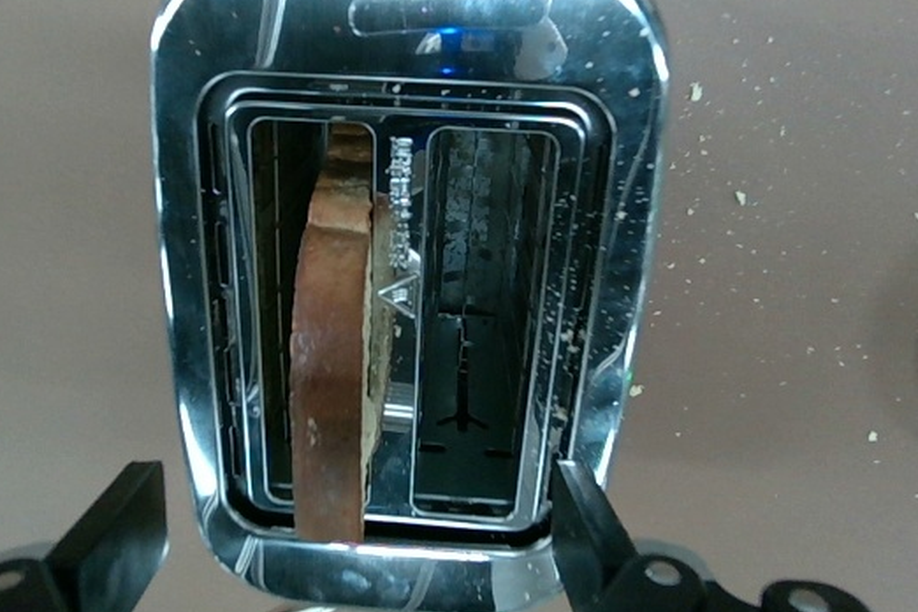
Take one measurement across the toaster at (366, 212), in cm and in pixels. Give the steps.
Physical span: about 14.7 cm
Opposite edges: (157, 194), (651, 238)
Span in the image = sqrt((651 - 157)^2 + (238 - 194)^2) = 496 px
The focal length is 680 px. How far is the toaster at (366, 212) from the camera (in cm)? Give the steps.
Depth = focal length * physical span / span in the image = 680 * 14.7 / 496 = 20.2 cm
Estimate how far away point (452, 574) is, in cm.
24.7
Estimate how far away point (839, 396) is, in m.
0.415
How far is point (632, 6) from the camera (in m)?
0.176
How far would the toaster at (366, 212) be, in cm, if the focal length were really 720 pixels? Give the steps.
Depth = focal length * physical span / span in the image = 720 * 14.7 / 496 = 21.3 cm
